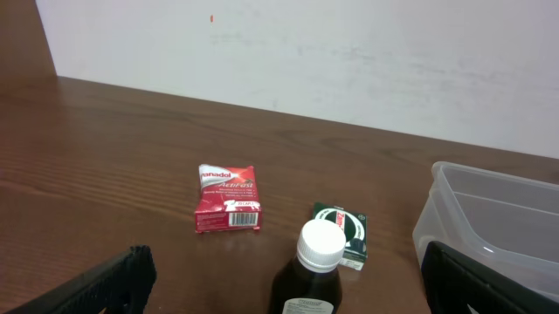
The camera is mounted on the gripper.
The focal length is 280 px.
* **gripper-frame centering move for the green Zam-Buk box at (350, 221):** 0.077 m to the right and 0.132 m down.
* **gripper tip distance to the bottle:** 0.107 m.
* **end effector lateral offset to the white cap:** 0.025 m to the right.
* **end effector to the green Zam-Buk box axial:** 0.184 m.
